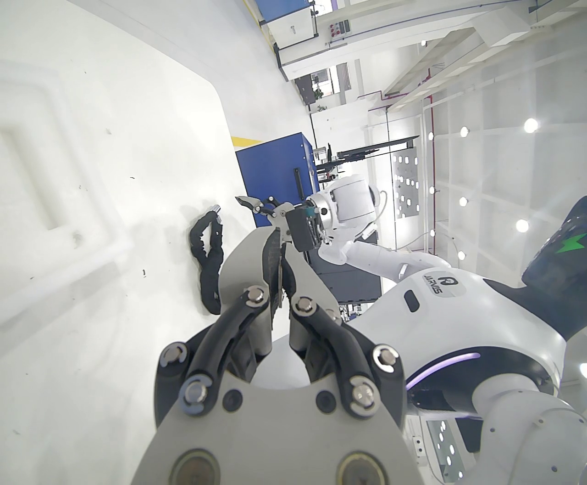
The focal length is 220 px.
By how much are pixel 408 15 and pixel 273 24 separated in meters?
2.624

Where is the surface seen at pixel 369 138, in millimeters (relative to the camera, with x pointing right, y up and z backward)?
(2831, 3418, -6881)

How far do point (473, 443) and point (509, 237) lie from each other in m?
5.917

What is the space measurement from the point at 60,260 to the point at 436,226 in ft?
26.521

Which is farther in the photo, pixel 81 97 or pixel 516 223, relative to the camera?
pixel 516 223

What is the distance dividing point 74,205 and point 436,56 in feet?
24.869

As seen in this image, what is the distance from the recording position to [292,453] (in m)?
0.048

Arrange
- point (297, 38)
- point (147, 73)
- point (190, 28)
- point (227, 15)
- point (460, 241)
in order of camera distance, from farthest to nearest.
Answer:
point (460, 241) > point (297, 38) > point (227, 15) > point (190, 28) > point (147, 73)

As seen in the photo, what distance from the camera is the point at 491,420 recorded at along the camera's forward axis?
0.268 m

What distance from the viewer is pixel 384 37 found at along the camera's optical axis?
13.381ft

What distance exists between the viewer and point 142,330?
30.7 cm

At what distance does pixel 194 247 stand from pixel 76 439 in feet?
1.016

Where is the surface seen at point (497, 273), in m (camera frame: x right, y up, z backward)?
(5.004, -0.627, -4.763)

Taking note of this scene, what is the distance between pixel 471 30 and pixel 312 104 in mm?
3969

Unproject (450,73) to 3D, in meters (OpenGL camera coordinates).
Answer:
(3.756, 3.817, -4.473)

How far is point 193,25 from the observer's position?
179.7 cm

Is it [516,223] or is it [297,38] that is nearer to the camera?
[516,223]

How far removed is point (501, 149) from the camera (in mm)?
4129

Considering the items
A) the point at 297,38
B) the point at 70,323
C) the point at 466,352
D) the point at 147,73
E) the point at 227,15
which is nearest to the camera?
the point at 70,323

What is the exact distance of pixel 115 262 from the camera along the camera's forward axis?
0.285 metres

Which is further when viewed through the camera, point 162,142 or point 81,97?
point 162,142

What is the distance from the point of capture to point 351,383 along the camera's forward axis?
6.1 centimetres

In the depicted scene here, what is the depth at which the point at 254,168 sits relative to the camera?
96.5 cm
